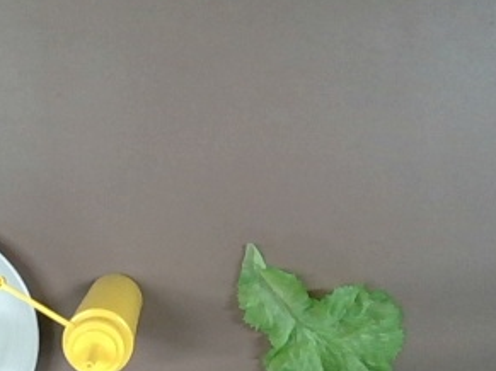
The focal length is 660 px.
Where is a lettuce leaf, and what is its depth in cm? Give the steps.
Pixel: (336, 342)
Edges: (242, 311), (392, 365)
Span in the image = sqrt((392 - 242)^2 + (365 - 311)^2) = 159 px
Real span ≈ 14.0 cm
Depth = focal length * real span / span in the image = 660 * 14.0 / 159 = 58.1 cm
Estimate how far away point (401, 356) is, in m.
0.581
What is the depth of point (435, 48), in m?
0.543
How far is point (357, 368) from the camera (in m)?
0.568
